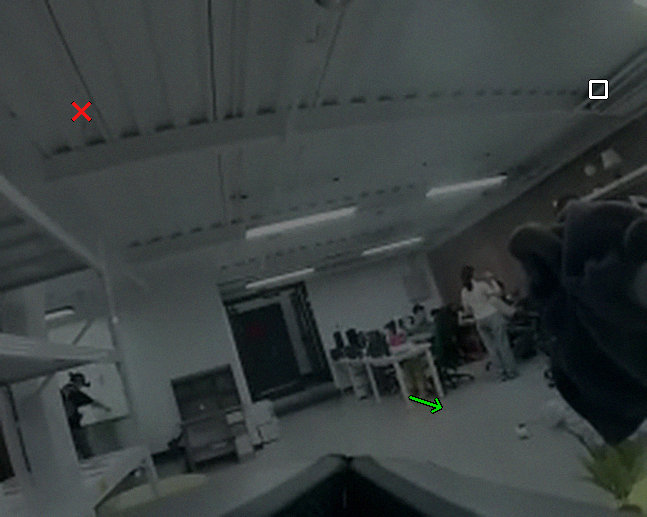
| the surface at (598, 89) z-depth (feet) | 10.9 |
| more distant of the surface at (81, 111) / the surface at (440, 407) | surface at (440, 407) |
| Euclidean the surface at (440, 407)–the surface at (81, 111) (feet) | 14.8 |
